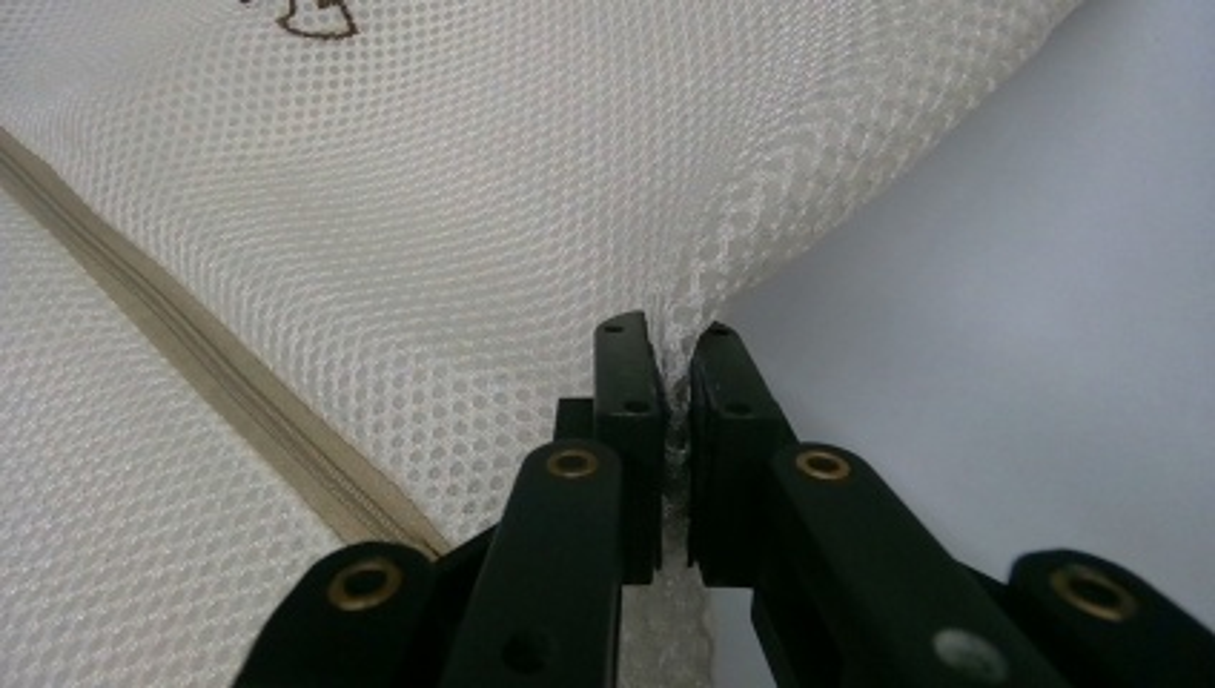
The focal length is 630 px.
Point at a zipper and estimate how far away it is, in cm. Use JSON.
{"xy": [216, 374], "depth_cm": 15.9}
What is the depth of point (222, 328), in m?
0.163
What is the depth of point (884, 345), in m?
0.150
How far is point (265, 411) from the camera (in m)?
0.145
